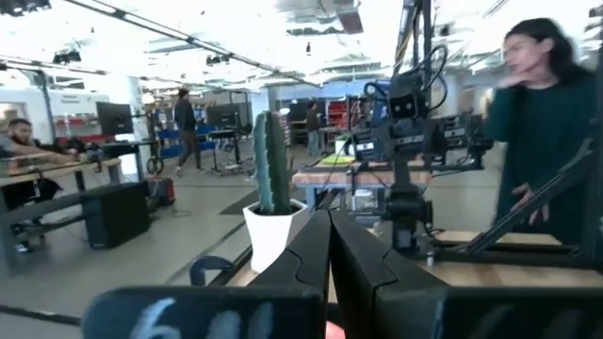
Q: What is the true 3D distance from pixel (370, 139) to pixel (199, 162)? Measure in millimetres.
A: 5692 millimetres.
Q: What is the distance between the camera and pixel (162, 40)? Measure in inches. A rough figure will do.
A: 190 inches.
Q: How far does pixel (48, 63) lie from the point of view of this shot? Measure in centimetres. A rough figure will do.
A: 444 centimetres.
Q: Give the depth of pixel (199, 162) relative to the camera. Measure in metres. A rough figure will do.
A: 5.81 metres.
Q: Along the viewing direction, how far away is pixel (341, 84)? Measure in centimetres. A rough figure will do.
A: 508 centimetres.
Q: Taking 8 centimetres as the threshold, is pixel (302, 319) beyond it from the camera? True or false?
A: False.
